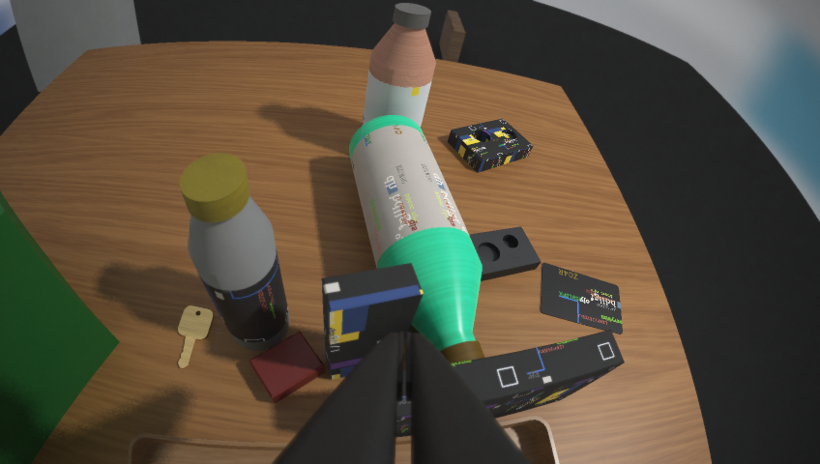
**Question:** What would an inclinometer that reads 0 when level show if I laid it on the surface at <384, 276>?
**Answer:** approx. 0°

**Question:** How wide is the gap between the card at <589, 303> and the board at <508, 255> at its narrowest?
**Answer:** approx. 0.2 inches

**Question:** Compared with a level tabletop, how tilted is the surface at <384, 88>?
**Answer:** approx. 90°

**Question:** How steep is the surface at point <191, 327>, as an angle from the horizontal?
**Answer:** approx. 0°

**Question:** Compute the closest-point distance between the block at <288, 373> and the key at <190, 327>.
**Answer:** approx. 1.6 inches

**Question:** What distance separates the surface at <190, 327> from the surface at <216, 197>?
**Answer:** approx. 5.8 inches

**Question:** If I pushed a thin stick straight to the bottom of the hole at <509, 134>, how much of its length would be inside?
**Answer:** approx. 0.2 inches

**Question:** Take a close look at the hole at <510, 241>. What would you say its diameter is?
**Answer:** approx. 0.6 inches

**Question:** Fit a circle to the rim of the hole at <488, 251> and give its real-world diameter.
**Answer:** approx. 0.8 inches

